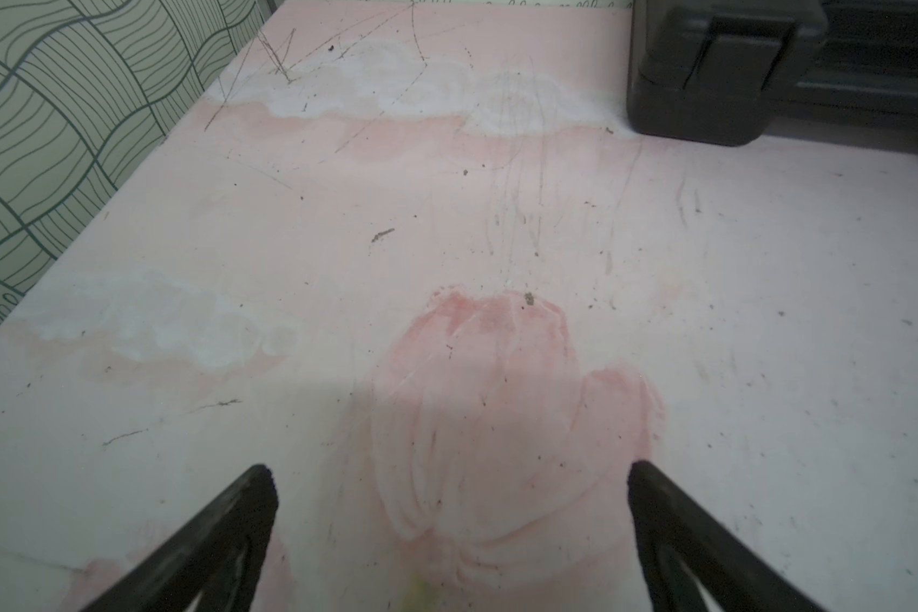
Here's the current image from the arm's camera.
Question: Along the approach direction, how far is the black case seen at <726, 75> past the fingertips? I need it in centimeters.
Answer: about 14.2 centimetres

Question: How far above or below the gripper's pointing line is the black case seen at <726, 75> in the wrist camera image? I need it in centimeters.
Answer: up 9.1 centimetres

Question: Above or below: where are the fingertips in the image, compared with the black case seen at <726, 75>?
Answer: below

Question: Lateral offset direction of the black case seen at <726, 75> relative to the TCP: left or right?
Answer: right

